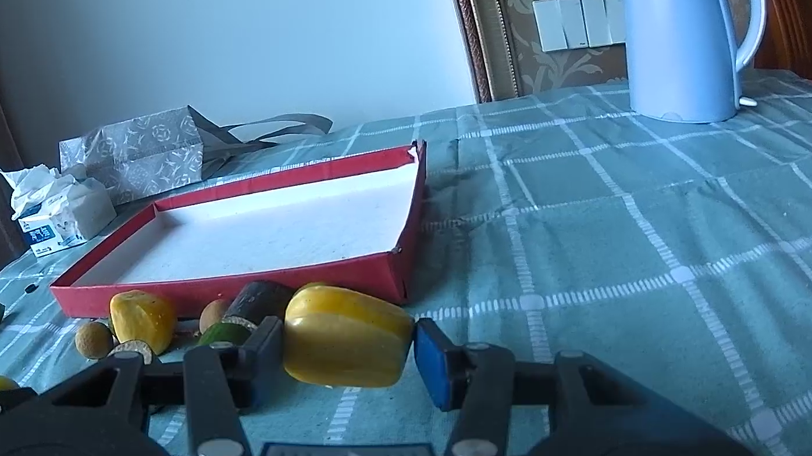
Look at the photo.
In a mirror-image copy of this photo, is the yellow fruit at (346, 345) to the left or right of the blue kettle?

right

First claim: the yellow fruit at (346, 345) is not nearer the camera than the blue kettle. Second claim: the blue kettle is not nearer the camera than the yellow fruit at (346, 345). Which is accurate, the second claim or the first claim?

the second claim

A speaker who always confuses left and right asks for 'the right one' of the yellow fruit at (346, 345) and the blue kettle in this picture. Which do they actually want, the blue kettle or the yellow fruit at (346, 345)?

the yellow fruit

Would the camera flash's light be weaker by the time it reached the blue kettle than at the yellow fruit at (346, 345)?

yes

